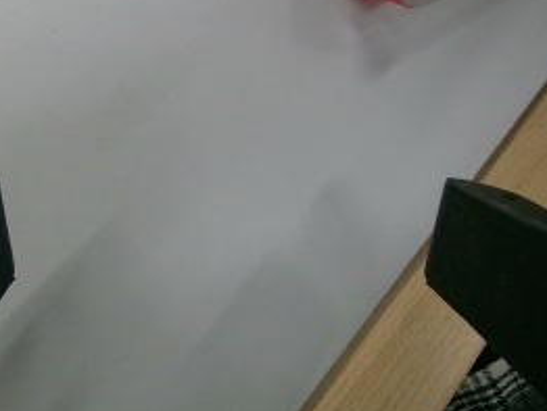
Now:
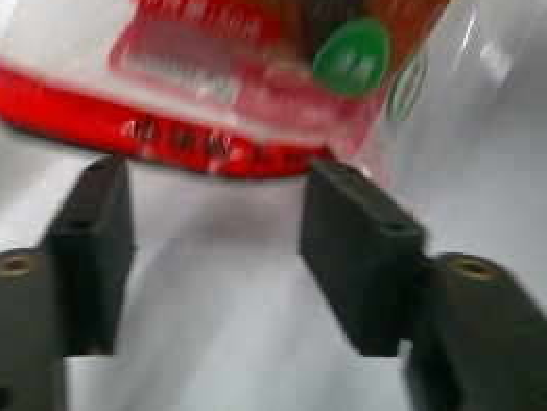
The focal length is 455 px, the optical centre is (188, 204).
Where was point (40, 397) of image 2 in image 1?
on the gripper
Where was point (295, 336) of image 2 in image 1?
[313, 24]
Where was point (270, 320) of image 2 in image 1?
[294, 13]
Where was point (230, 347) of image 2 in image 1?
[262, 25]
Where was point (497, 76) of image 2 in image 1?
out of view
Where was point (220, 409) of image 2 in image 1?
[251, 57]
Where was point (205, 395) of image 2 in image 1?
[241, 49]
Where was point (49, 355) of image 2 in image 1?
on the gripper
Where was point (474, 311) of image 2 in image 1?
on the gripper
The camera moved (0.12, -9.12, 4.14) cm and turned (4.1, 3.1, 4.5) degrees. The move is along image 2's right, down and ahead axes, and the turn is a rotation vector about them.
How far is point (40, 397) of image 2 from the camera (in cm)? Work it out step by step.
In image 1: it moves with the camera, so can't triangulate
Depth ≈ 5.1 cm
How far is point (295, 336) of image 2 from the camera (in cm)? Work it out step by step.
In image 1: (313, 24)
Lens distortion: small
With the camera's turn undone = (313, 24) rotated by (-4.1, -3.1, -4.5) degrees = (271, 55)
Disparity in y = 55 - 336 = -281 px
Pixels from centre = 55 - 204 = -149 px
Depth = (focal length × move down - pixels from centre × move ahead) / disparity = (455 × (-9.12) - (-149) × 4.14) / (-281) = (-4149.6 - (-616.86)) / (-281) = -3532.74 / (-281) = 12.6 cm
